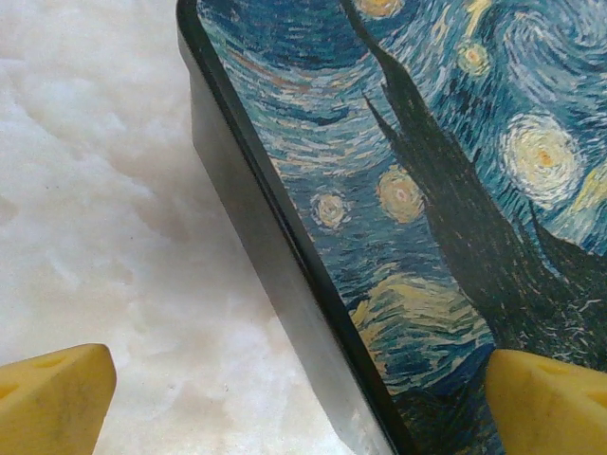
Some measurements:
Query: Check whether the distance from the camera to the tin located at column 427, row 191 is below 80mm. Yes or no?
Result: no
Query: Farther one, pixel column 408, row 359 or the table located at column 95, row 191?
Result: My answer is the table located at column 95, row 191.
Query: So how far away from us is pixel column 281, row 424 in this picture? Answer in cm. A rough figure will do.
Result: It's roughly 17cm from the lens.
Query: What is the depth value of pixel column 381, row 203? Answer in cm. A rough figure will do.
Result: Its depth is about 10cm.
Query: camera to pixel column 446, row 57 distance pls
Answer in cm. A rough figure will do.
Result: 12cm, roughly.
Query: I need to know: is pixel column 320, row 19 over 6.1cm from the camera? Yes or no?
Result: yes
